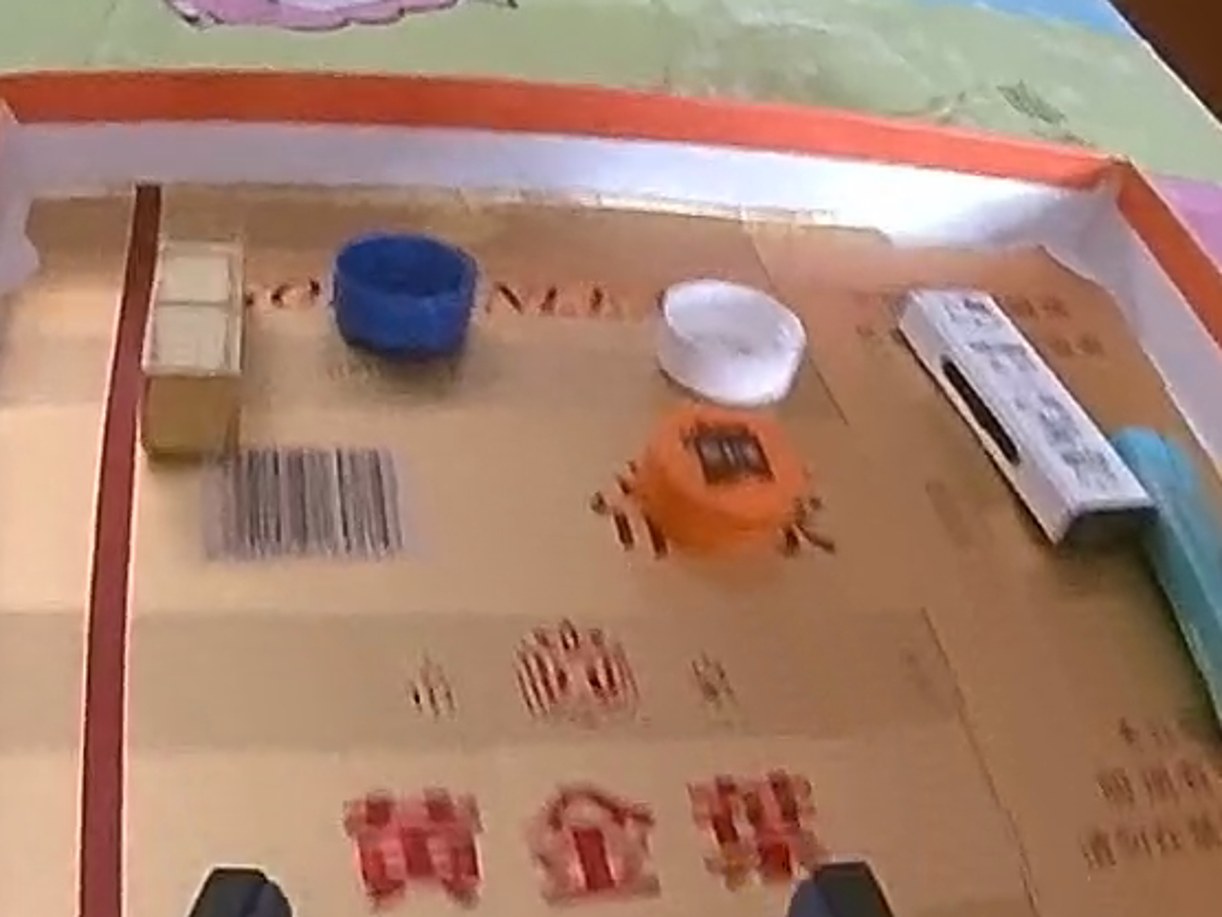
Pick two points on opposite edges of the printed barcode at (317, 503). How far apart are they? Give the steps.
Physical span ≈ 3.4 cm
Edges: (212, 503), (401, 503)
Apparent span = 401 - 212 = 189 px
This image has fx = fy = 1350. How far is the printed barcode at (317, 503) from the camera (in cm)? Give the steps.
Depth = focal length * physical span / apparent span = 1350 * 3.4 / 189 = 24.3 cm
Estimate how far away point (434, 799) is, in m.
0.21
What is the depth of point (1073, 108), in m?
0.45
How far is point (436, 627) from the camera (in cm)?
22.7
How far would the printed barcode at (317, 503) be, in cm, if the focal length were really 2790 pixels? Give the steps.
Depth = focal length * physical span / apparent span = 2790 * 3.4 / 189 = 50.2 cm
